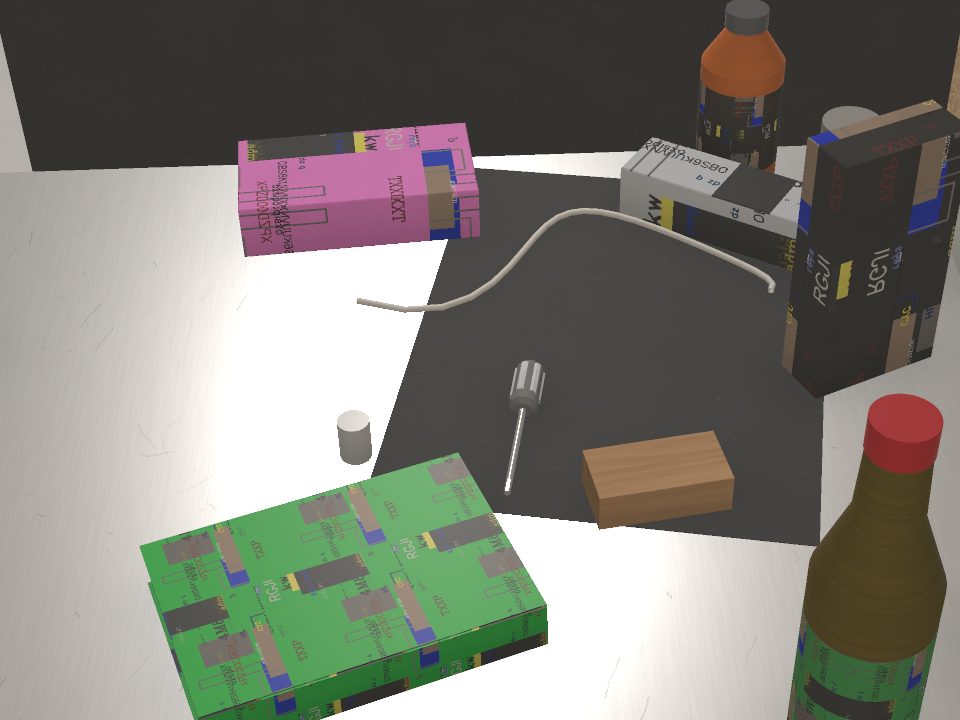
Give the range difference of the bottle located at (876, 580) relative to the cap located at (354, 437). -11.1 inches
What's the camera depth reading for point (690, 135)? 64.5 inches
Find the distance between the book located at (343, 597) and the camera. 34.7 inches
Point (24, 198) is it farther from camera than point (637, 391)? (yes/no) yes
